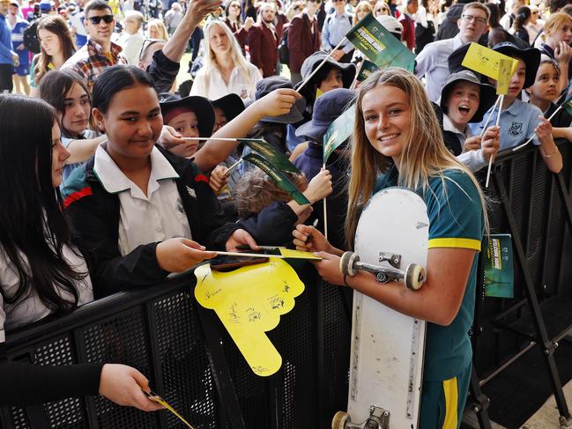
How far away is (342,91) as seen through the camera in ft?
9.46

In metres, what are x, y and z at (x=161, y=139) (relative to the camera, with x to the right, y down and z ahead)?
(-0.57, -0.34, 2.71)

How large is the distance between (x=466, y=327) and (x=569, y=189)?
235cm

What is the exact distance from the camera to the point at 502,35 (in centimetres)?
584

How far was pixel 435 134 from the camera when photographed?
1.99m

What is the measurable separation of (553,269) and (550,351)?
930mm

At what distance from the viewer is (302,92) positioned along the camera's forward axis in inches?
163

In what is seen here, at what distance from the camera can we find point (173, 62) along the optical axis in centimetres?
346

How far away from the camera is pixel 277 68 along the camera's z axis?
1209 cm

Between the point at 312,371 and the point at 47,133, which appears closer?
the point at 47,133

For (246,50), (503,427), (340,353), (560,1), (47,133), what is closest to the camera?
(47,133)

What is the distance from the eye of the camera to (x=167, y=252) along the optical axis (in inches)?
70.4

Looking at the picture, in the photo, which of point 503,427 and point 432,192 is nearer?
point 432,192

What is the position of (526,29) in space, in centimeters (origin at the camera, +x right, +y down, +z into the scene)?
(364, -280, 897)

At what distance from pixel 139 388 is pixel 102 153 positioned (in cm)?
94

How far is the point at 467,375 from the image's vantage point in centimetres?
215

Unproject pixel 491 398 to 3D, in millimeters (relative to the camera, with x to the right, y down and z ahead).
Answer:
(1156, 1037, 3338)

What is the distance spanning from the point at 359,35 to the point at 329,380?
150cm

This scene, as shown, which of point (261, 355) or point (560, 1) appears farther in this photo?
point (560, 1)

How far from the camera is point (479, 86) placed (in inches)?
139

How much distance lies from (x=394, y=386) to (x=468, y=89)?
2.12 meters

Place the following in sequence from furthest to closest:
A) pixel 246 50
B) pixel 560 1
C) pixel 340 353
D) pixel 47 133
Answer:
pixel 246 50 → pixel 560 1 → pixel 340 353 → pixel 47 133

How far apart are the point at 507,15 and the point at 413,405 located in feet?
35.1
